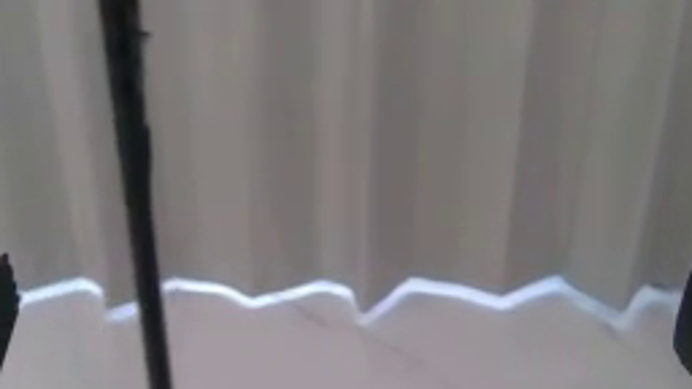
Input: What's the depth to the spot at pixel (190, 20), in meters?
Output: 1.347
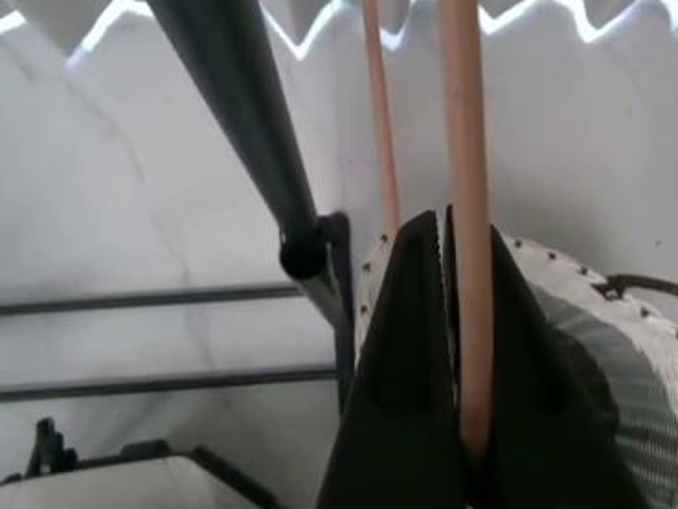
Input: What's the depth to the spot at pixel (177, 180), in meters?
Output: 1.101
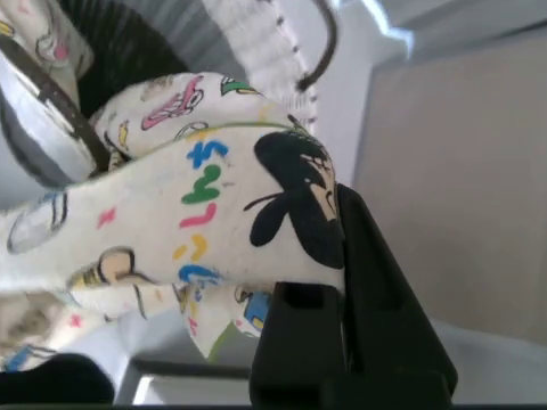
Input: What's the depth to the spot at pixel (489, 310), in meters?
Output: 0.885
